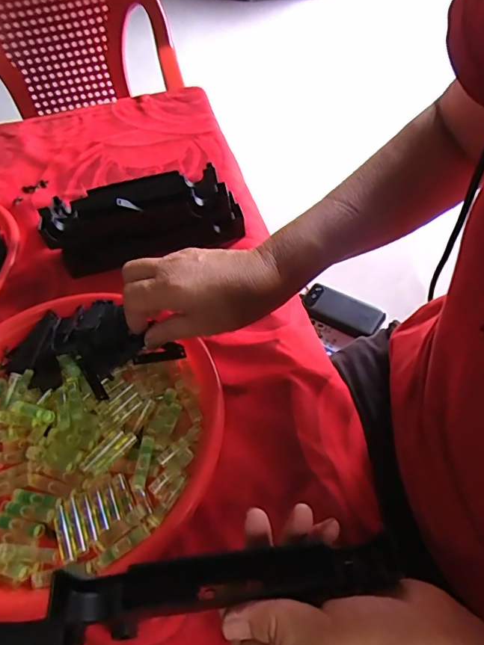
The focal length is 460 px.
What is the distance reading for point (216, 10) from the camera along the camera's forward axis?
216.5cm

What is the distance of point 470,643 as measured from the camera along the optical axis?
9.17 inches

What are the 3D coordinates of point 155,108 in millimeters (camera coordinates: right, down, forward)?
(-136, -336, 696)

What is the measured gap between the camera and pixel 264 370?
0.410 m

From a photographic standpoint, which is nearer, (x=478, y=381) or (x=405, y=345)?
(x=478, y=381)

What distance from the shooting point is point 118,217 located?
469 mm

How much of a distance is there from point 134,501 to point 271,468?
0.350 feet

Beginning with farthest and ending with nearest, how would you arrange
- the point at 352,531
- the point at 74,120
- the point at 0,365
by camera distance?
the point at 74,120, the point at 0,365, the point at 352,531

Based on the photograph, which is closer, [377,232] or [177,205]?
[377,232]

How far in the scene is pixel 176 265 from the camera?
13.92 inches

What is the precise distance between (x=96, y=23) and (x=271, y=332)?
80.3cm

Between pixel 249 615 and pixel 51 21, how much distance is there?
1024 millimetres

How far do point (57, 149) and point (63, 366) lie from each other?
407mm

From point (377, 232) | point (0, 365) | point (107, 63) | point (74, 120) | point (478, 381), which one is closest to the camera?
point (478, 381)

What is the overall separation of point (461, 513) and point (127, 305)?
29.1 cm

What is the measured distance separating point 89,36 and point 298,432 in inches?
35.67

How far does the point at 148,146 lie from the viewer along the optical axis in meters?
0.635

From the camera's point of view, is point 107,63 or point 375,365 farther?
point 107,63

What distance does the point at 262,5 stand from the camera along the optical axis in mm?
2374

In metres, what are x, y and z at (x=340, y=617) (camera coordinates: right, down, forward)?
(0.050, 0.151, 0.243)

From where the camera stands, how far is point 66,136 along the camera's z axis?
0.667 meters

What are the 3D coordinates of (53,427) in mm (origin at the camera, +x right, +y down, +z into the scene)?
(-155, 86, 377)

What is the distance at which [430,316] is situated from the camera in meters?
0.456
